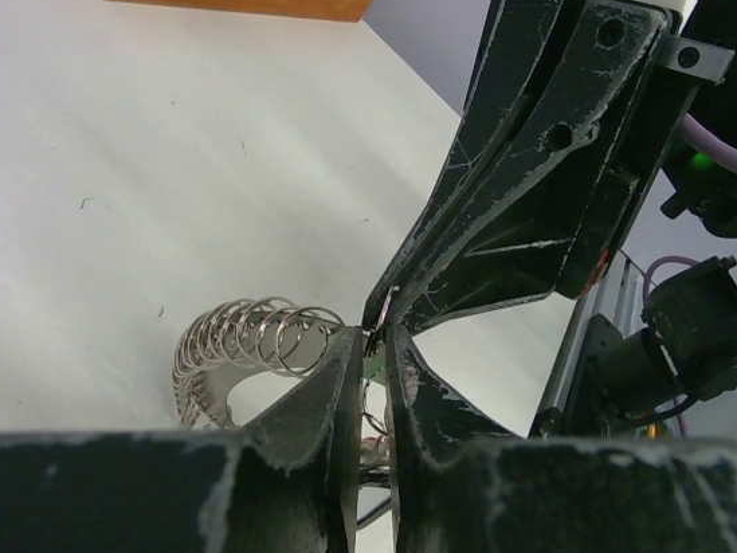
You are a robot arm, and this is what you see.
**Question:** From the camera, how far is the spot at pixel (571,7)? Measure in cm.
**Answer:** Approximately 15.7 cm

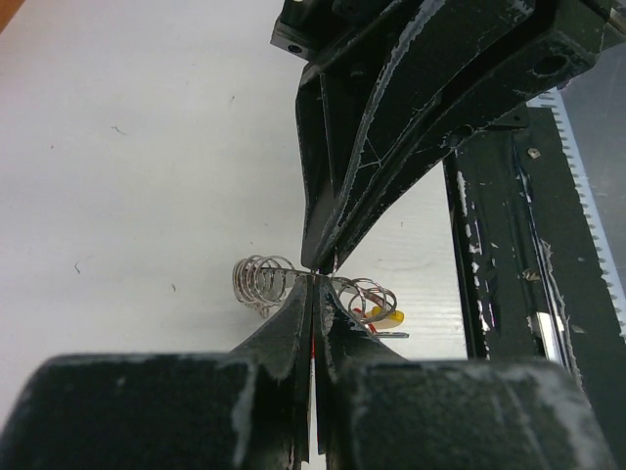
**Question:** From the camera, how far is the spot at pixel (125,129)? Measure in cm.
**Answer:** Approximately 35.4 cm

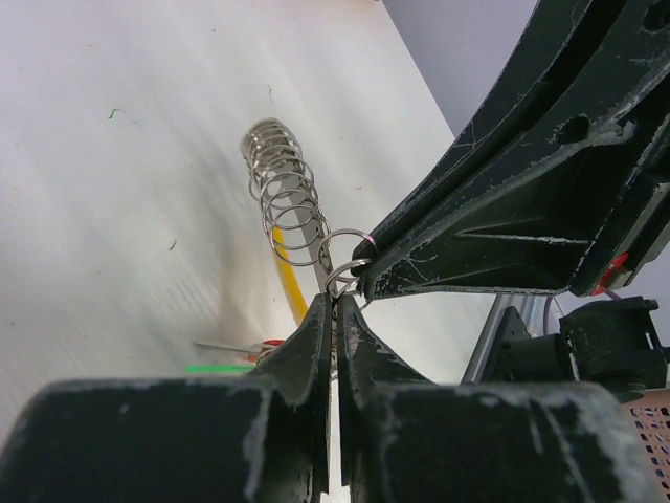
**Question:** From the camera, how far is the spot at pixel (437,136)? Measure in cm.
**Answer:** Approximately 57.0 cm

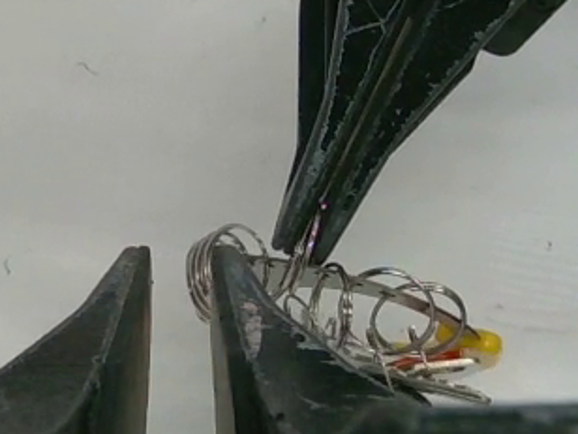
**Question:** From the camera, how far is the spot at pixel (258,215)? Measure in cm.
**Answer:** Approximately 37.5 cm

